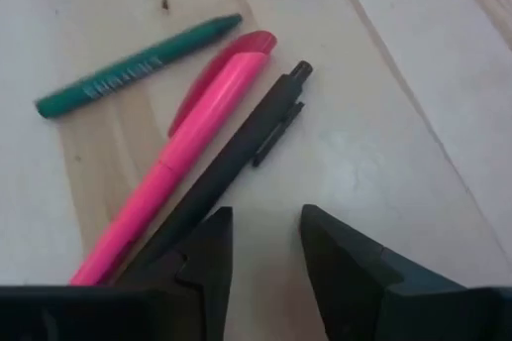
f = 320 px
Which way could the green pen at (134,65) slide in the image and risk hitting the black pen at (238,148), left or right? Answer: Right
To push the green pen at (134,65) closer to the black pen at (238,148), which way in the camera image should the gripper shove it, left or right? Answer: Right
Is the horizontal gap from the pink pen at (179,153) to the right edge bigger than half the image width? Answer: Yes
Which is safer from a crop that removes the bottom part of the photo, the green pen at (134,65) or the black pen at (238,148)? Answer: The green pen
